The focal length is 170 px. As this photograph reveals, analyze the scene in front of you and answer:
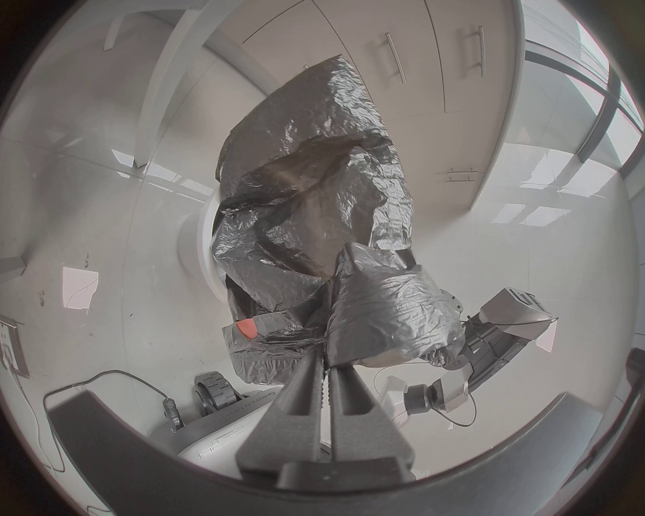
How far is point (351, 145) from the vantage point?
136 mm

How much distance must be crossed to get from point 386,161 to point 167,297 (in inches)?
17.93

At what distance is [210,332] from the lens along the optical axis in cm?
37.8

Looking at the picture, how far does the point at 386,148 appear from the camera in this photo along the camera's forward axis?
0.138 meters

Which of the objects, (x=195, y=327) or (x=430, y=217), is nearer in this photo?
(x=195, y=327)

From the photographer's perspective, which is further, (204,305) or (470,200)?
(470,200)

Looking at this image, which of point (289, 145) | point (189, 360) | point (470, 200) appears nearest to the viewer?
point (289, 145)

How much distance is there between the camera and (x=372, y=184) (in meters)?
0.136

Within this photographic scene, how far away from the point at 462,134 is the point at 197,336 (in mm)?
1032

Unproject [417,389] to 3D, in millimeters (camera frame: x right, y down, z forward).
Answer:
(259, 358, 367)

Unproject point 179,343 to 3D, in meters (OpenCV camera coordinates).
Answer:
(-0.330, 0.198, 0.306)

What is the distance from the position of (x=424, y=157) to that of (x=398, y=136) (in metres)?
0.170

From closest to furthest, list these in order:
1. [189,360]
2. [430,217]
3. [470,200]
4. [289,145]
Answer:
1. [289,145]
2. [189,360]
3. [470,200]
4. [430,217]

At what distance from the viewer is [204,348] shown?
35.8 cm

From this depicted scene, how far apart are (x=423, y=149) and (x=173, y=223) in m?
0.863

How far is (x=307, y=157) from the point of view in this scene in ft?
0.469

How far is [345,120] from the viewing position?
0.123m

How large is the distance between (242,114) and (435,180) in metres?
0.901

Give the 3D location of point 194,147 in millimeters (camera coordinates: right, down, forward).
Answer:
(-311, -268, 317)

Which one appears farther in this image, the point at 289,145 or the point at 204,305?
the point at 204,305

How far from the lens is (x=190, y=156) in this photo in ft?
1.030

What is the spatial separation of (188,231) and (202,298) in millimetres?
186

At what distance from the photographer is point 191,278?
34.3 centimetres
